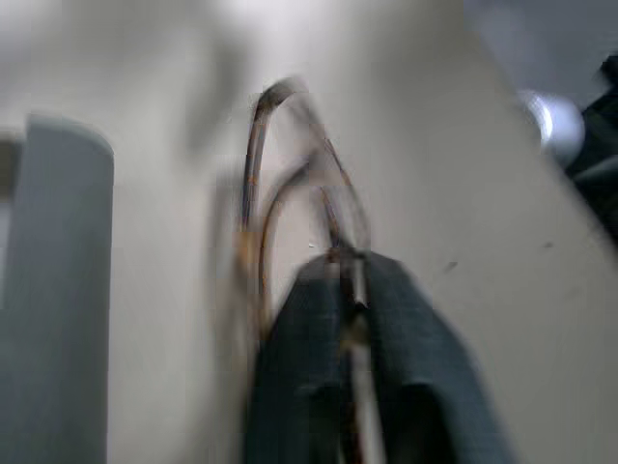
Which is at a greater distance from the camera, the point at (x=371, y=86) or the point at (x=210, y=424)? The point at (x=371, y=86)
Tell me which of the point at (x=220, y=382) and the point at (x=227, y=101) is more distant from the lens. The point at (x=227, y=101)
What's the 3D distance the point at (x=371, y=86) to the point at (x=210, y=424)? (Unit: inches) No need to be exact. ~5 inches
Which sits further from the lens, the point at (x=459, y=359) or the point at (x=242, y=77)? The point at (x=242, y=77)
What's the depth to the point at (x=213, y=200)? (Unit: inches) No need to be exact. ~5 inches
